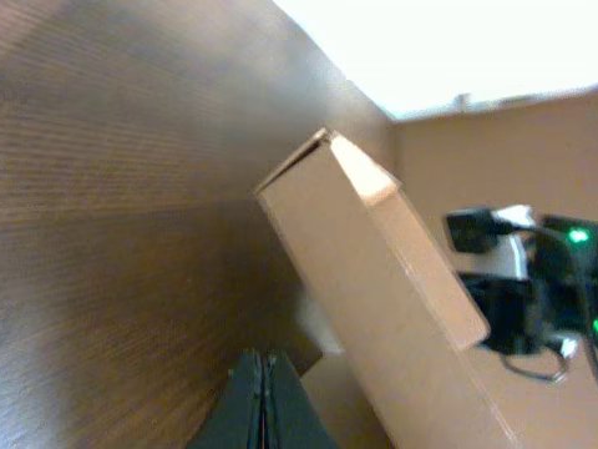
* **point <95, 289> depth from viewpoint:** 13.4 cm.
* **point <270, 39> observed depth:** 29.5 cm.
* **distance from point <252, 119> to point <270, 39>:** 7.9 cm.
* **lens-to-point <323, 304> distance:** 15.3 cm.
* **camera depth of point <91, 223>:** 13.5 cm.
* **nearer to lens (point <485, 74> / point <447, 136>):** Point <485, 74>.
